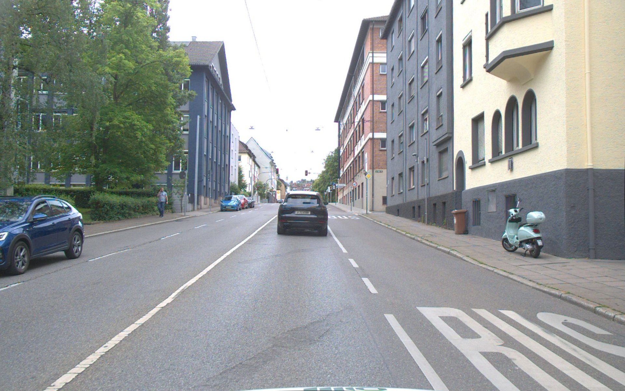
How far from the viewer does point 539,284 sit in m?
9.73

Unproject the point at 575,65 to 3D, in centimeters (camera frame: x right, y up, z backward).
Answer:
(650, 305, -1323)

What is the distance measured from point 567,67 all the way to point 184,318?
11302 mm

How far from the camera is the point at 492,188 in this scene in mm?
18066

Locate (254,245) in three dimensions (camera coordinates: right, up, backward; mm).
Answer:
(-1946, -1546, -16140)

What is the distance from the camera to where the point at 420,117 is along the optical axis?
30.0 metres

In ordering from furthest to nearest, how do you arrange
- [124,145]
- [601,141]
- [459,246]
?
[124,145]
[459,246]
[601,141]

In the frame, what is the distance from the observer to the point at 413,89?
3266cm

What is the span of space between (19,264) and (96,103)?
14228mm

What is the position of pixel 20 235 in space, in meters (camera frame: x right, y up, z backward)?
(-5.90, -0.82, -10.46)

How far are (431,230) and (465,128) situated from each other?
4535 mm

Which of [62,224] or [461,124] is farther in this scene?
[461,124]

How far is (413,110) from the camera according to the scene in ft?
105

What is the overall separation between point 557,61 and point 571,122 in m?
1.68

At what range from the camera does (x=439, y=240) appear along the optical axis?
60.2ft

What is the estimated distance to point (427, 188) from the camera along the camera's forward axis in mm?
26942

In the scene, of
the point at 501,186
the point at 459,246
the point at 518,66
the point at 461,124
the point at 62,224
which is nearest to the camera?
the point at 62,224

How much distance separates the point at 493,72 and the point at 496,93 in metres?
2.32

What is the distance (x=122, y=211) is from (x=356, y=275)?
75.0 feet

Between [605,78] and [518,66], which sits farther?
[518,66]

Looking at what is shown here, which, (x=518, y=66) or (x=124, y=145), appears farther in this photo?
(x=124, y=145)

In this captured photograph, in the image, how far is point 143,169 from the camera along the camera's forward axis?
33177 millimetres

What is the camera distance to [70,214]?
42.0 ft
